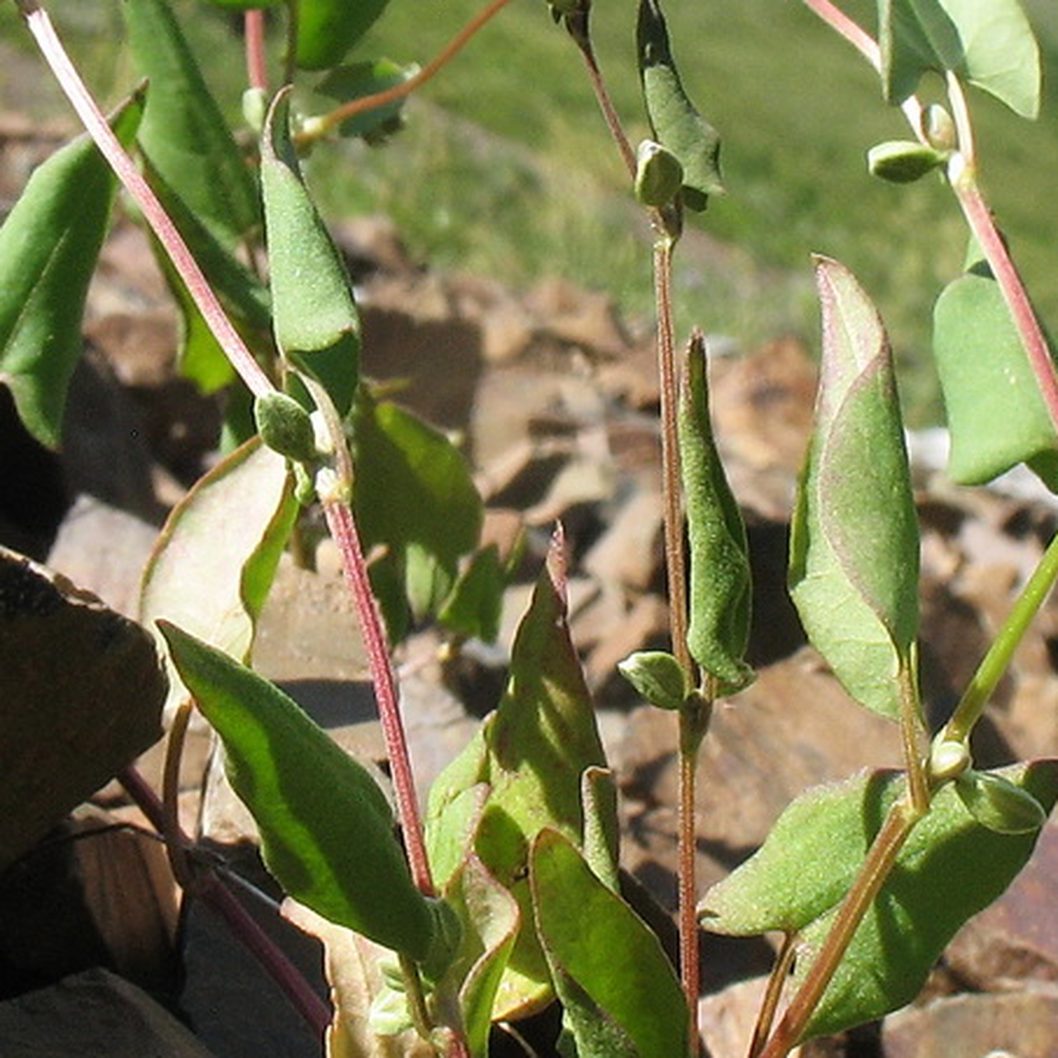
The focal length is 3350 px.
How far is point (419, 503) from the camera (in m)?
0.336
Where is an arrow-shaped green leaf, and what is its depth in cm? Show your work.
Position in the image: (858, 510)
Opposite edges: (839, 262), (872, 708)
Size in pixels = sqrt((872 - 839)^2 + (708 - 262)^2) = 447 px
Actual size: about 3.4 cm
Depth = focal length * actual size / size in pixels = 3350 * 3.4 / 447 = 25.5 cm
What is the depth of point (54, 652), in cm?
28.9
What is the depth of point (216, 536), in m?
0.317
